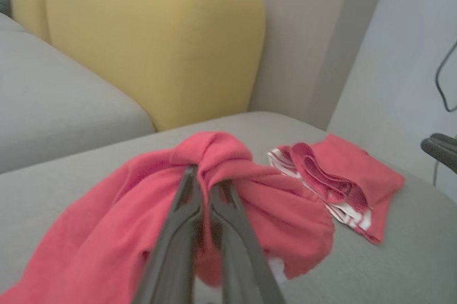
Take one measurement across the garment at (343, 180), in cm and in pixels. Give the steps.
Real span: about 16.9 cm
Edges: (292, 146), (387, 210)
Apparent span = sqrt((387 - 292)^2 + (210 - 146)^2) = 115 px
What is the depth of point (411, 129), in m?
0.763
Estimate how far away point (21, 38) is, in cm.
110.0
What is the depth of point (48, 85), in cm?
65.1
